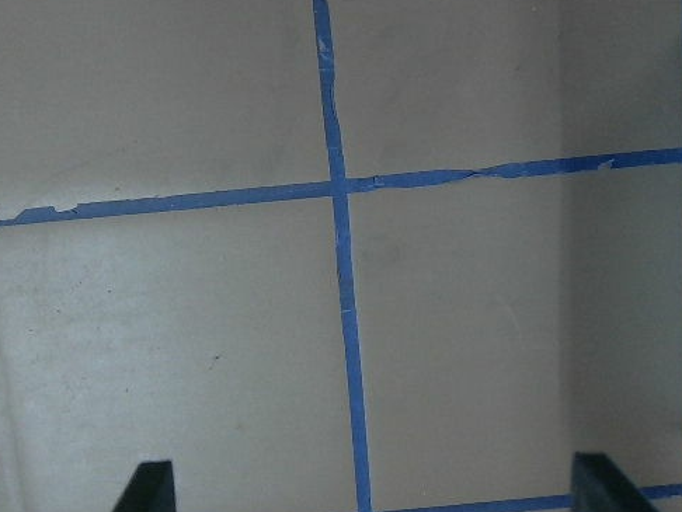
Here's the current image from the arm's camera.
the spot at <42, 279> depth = 17.2 inches
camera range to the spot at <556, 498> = 18.8 inches
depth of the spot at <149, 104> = 16.4 inches
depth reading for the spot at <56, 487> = 18.3 inches
